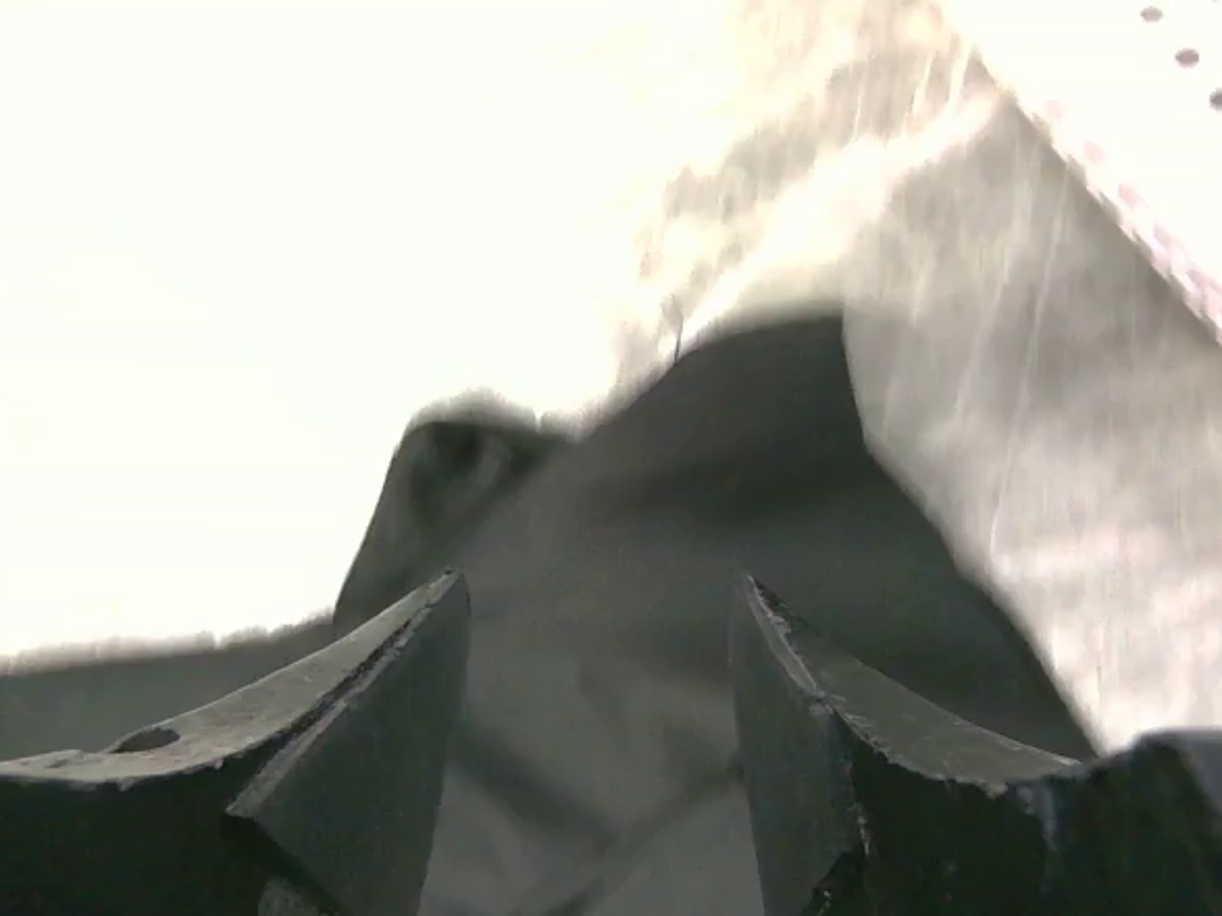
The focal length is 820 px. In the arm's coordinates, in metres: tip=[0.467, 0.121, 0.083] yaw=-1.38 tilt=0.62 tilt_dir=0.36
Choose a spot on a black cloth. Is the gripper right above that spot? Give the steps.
Black cloth: at (592, 833)
Spot straight below the gripper: (638, 497)
Offset right in the image ≈ -0.014 m
Offset up in the image ≈ -0.106 m
Image right, in the arm's axes = (cos(yaw), sin(yaw)) = (cos(-1.38), sin(-1.38)) = (0.190, -0.982)
Image up, in the arm's axes = (-sin(yaw), cos(yaw)) = (0.982, 0.190)
Move = offset right × image right + offset up × image up = -0.014 × (0.190, -0.982) + (-0.106) × (0.982, 0.190) = (-0.107, -0.006) m
Target = tip + move = (0.467, 0.121) + (-0.107, -0.006) = (0.360, 0.115) m
Distance to move = √((-0.107)² + (-0.006)²) = 0.107 m
Lined up (within 0.02 m)? 0.107 ≥ 0.02, so no
